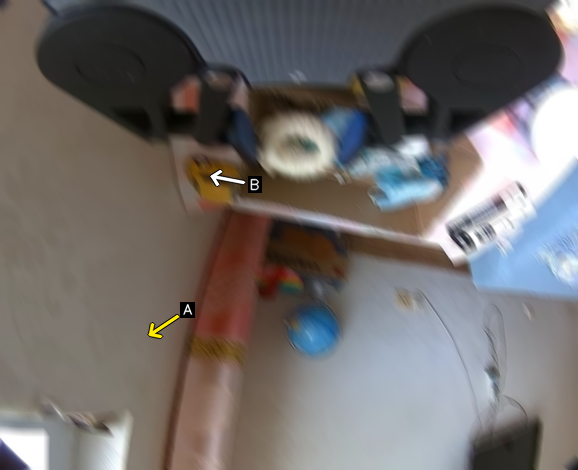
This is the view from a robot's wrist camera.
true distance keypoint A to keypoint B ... 284 millimetres
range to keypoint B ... 334 millimetres
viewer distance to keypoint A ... 373 millimetres
